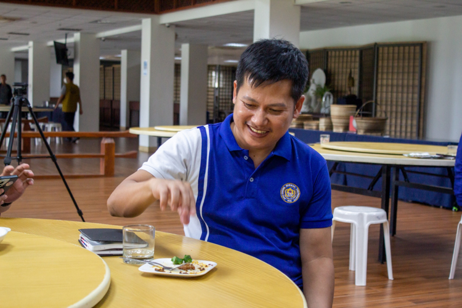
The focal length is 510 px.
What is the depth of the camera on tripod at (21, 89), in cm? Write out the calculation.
Edge pixels: (13, 89), (27, 89)
Actual size ≈ 10.4 cm
Size in the image = 27 - 13 = 14 px
Distance from the camera = focal length * actual size / size in the image = 510 * 10.4 / 14 = 378.9 cm
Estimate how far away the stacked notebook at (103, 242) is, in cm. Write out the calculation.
Edge pixels: (78, 240), (122, 240)
Actual size ≈ 10.9 cm
Size in the image = 122 - 78 = 44 px
Distance from the camera = focal length * actual size / size in the image = 510 * 10.9 / 44 = 126.3 cm
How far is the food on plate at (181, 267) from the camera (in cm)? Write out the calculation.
Edge pixels: (154, 270), (216, 265)
Actual size ≈ 13.6 cm
Size in the image = sqrt((216 - 154)^2 + (270 - 265)^2) = 62 px
Distance from the camera = focal length * actual size / size in the image = 510 * 13.6 / 62 = 111.9 cm
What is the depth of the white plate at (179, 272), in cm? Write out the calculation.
Edge pixels: (141, 265), (212, 269)
Actual size ≈ 15.5 cm
Size in the image = sqrt((212 - 141)^2 + (269 - 265)^2) = 71 px
Distance from the camera = focal length * actual size / size in the image = 510 * 15.5 / 71 = 111.3 cm
